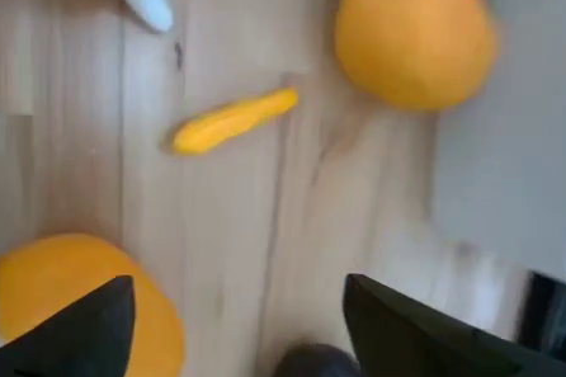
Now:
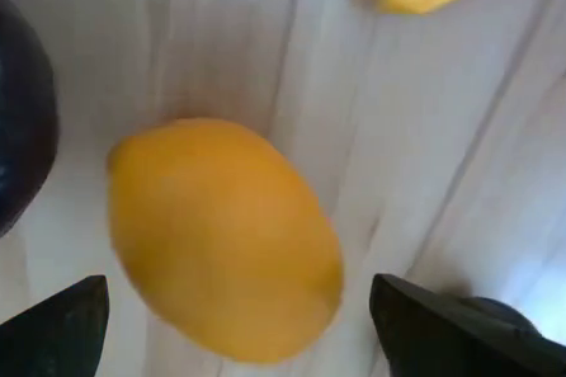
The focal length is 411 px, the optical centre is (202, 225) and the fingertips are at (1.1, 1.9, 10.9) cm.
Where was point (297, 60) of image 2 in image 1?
[132, 190]
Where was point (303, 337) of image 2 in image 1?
out of view
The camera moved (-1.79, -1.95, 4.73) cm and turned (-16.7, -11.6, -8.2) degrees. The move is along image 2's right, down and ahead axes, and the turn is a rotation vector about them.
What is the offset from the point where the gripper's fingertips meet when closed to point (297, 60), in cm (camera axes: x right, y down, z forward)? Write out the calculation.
Match in image 1: (132, 190)
Lens distortion: small
Corrected for the turn = (132, 190) rotated by (16.7, 11.6, 8.2) degrees = (229, 59)
Parallax in x = 229 − 297 = -68 px
Pixels from centre = 229 − 202 = 27 px
Depth = (focal length × move right − pixels from centre × move ahead) ÷ parallax = (411 × (-1.79) − 27 × 4.73) ÷ (-68) = (-735.69 − 127.71) ÷ (-68) = -863.4 ÷ (-68) = 12.7 cm
Right of the camera = (x − centre x) × depth ÷ focal length = (297 − 202) × 12.7 ÷ 411 = 2.9 cm
Down from the camera = (y − centre y) × depth ÷ focal length = (60 − 225) × 12.7 ÷ 411 = -5.1 cm
From the fingertips = (right, down, depth) − fingertips = (2.9, -5.1, 12.7) − (1.1, 1.9, 10.9) = (1.8, -7.0, 1.8) cm
Between the fingers? no
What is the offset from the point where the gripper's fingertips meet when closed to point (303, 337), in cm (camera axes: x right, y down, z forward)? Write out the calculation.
Match in image 1: out of view, so can't triangulate
Depth by eye ≈ 11.1 cm
Right of the camera = (x − centre x) × depth ÷ focal length = (303 − 202) × 11.1 ÷ 411 = 2.7 cm
Down from the camera = (y − centre y) × depth ÷ focal length = (337 − 225) × 11.1 ÷ 411 = 3.0 cm
From the fingertips = (right, down, depth) − fingertips = (2.7, 3.0, 11.1) − (1.1, 1.9, 10.9) = (1.6, 1.1, 0.2) cm
Between the fingers? maybe
